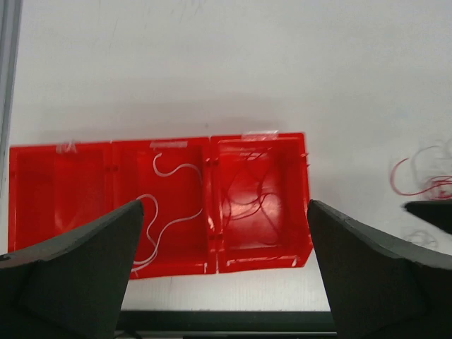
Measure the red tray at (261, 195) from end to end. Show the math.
True size ~ 17.0 cm
Opposite edges: (257, 139), (266, 267)
Size in pixels = sqrt((266 - 257)**2 + (267 - 139)**2) = 128 px
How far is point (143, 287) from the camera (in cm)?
39.8
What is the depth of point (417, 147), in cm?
43.6
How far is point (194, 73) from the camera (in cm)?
42.9
